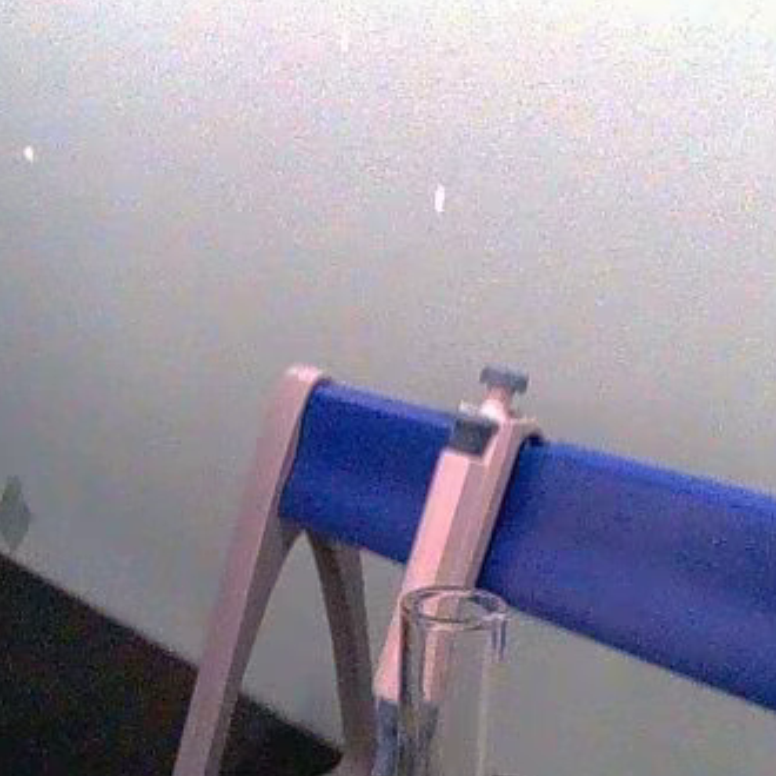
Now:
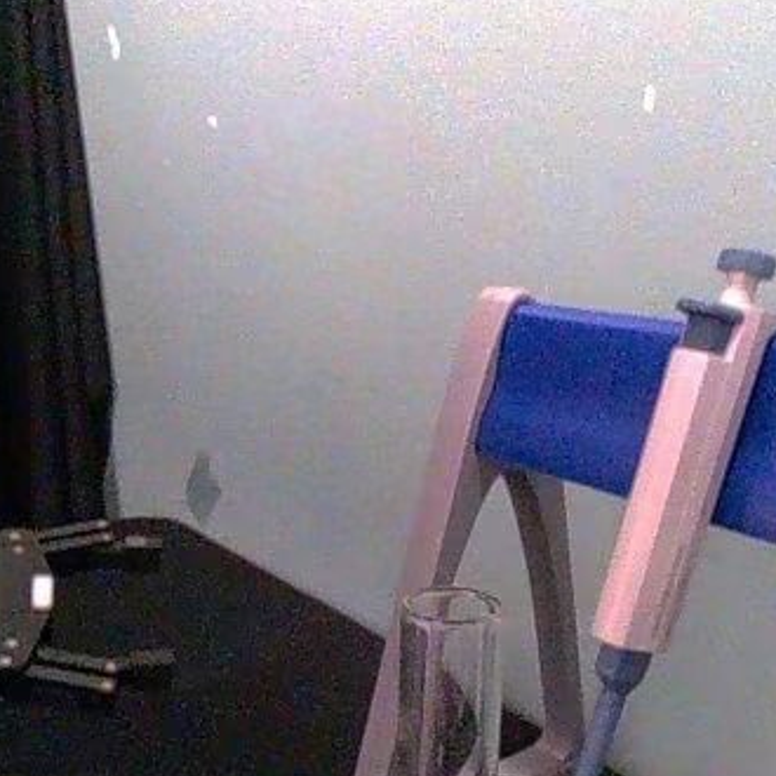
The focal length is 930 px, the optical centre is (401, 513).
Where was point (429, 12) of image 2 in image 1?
[244, 87]
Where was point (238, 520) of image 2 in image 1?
[51, 547]
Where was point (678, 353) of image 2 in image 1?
[447, 455]
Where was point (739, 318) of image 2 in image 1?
[495, 428]
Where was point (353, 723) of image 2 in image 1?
[166, 755]
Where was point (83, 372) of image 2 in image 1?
out of view
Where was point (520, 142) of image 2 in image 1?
[327, 218]
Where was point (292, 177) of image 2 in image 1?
[110, 221]
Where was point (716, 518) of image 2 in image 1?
[479, 589]
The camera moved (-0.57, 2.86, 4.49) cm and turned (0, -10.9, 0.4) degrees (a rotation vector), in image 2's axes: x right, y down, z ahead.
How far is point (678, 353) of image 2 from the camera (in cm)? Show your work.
In image 1: (447, 455)
Lens distortion: small
Corrected for the turn = (447, 455) rotated by (0, 10.9, -0.4) degrees = (628, 452)
Disparity in y = 452 - 353 = 99 px
Pixels from centre = 452 - 513 = -61 px
Depth = (focal length × move down - pixels from centre × move ahead) / disparity = (930 × 2.86 - (-61) × 4.49) / 99 = (2659.8 - (-273.89)) / 99 = 2933.69 / 99 = 29.6 cm
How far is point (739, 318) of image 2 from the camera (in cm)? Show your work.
In image 1: (495, 428)
Lens distortion: small
Corrected for the turn = (495, 428) rotated by (0, 10.9, -0.4) degrees = (679, 423)
Disparity in y = 423 - 318 = 105 px
Pixels from centre = 423 - 513 = -90 px
Depth = (focal length × move down - pixels from centre × move ahead) / disparity = (930 × 2.86 - (-90) × 4.49) / 105 = (2659.8 - (-404.1)) / 105 = 3063.9 / 105 = 29.2 cm
